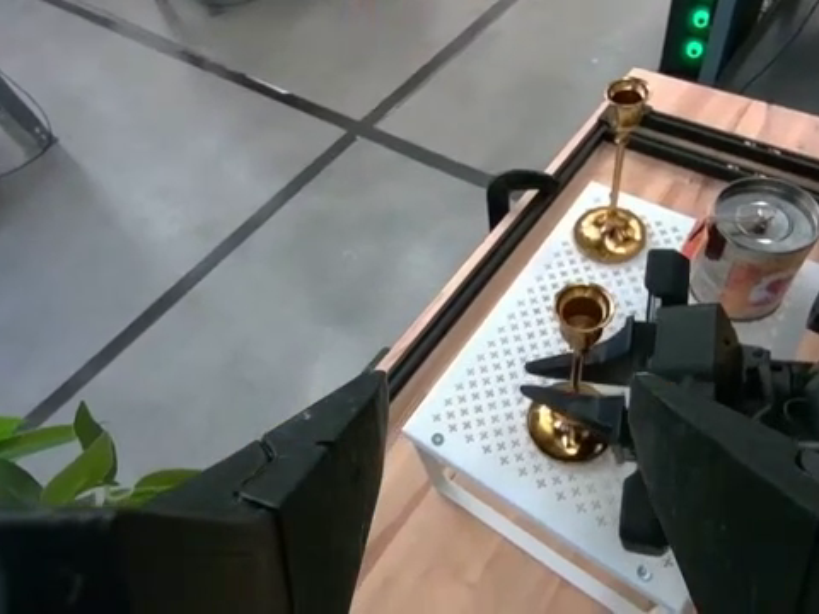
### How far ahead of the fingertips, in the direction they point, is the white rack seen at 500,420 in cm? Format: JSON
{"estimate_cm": 28.4}

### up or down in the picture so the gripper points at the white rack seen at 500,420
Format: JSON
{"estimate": "down"}

